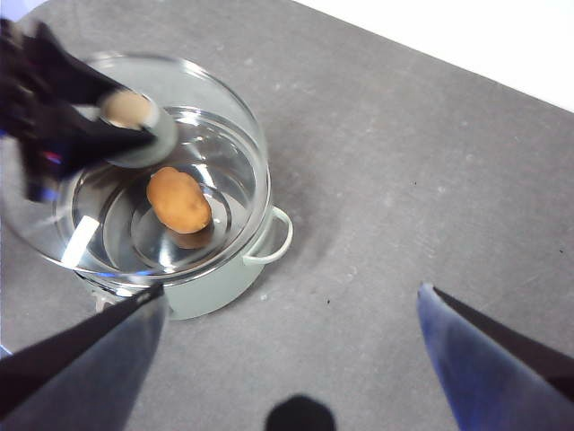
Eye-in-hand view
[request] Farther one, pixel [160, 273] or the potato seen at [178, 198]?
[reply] The potato seen at [178, 198].
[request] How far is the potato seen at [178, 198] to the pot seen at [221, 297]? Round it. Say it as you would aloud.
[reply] Thirteen centimetres.
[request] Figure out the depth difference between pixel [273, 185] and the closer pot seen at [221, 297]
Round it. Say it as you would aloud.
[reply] Fifteen centimetres.
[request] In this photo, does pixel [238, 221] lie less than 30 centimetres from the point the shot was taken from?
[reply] No.
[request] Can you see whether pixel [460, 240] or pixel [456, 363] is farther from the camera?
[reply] Pixel [460, 240].
